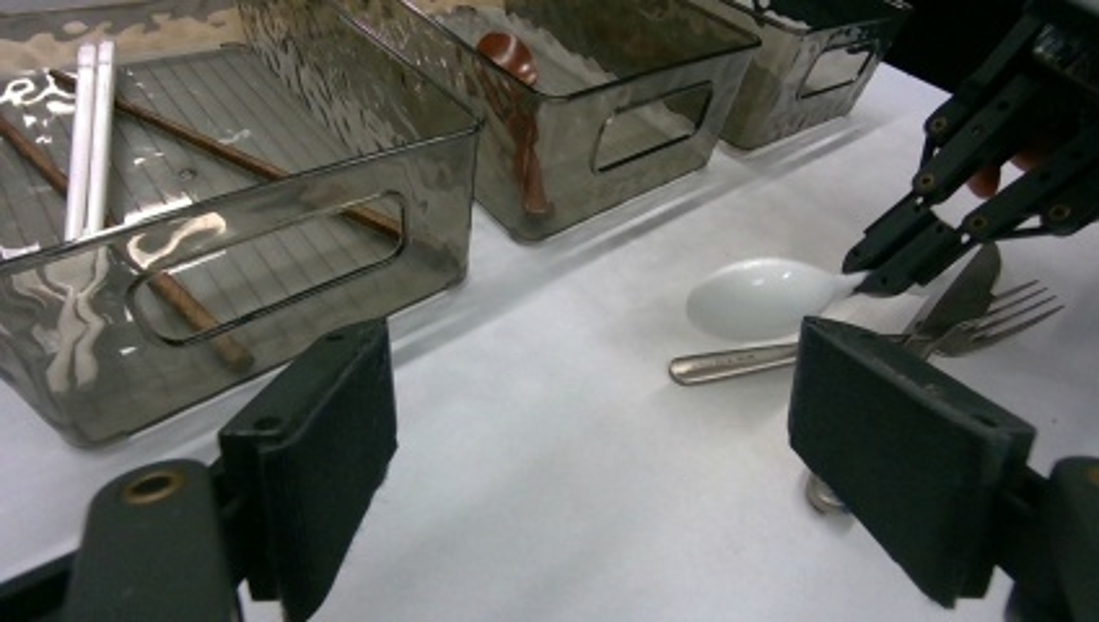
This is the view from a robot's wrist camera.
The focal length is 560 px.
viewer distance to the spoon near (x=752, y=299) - 0.22 metres
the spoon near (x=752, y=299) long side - 0.07 metres
